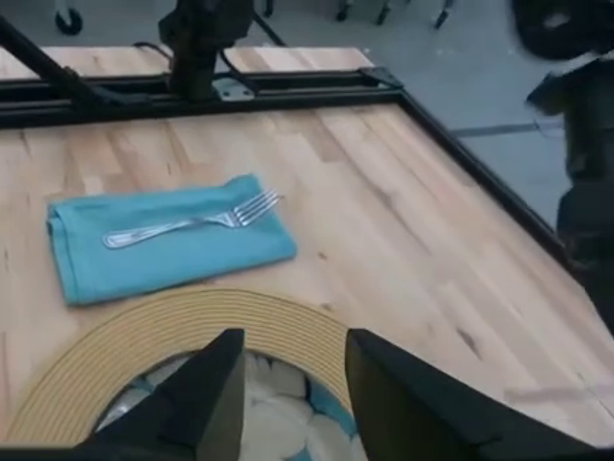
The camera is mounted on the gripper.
### Tell me how far the end effector's fingertips are from the fork.
41.4 cm

### Tell me how far the end effector's fingertips are from the napkin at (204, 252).
37.1 cm

